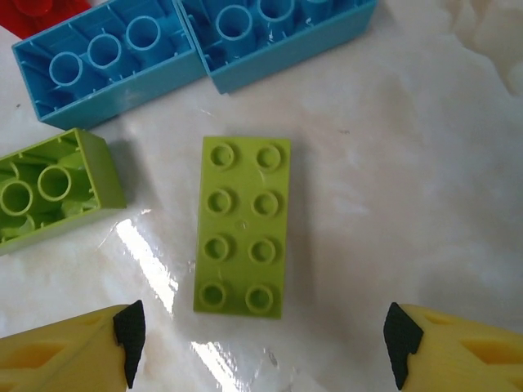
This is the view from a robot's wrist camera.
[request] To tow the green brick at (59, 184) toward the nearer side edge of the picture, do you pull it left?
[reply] Yes.
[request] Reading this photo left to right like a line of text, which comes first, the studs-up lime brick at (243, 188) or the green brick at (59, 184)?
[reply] The green brick.
